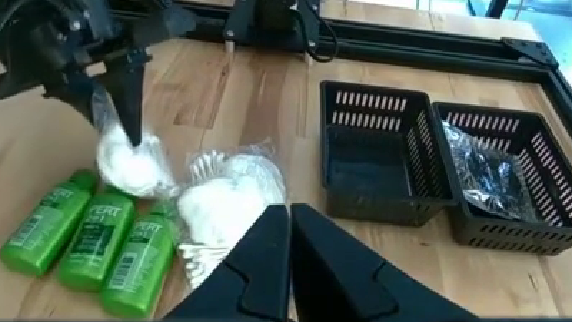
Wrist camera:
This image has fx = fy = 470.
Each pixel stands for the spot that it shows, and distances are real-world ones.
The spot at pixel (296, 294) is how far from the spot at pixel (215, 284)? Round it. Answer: approx. 3 cm
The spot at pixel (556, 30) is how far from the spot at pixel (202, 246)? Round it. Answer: approx. 298 cm
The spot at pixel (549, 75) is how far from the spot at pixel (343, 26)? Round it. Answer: approx. 27 cm
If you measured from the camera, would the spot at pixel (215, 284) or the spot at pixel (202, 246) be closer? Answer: the spot at pixel (215, 284)
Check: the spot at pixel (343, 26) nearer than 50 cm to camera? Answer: nope
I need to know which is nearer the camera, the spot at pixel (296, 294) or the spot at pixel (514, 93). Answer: the spot at pixel (296, 294)
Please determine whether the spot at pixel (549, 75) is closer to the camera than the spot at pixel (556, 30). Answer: yep
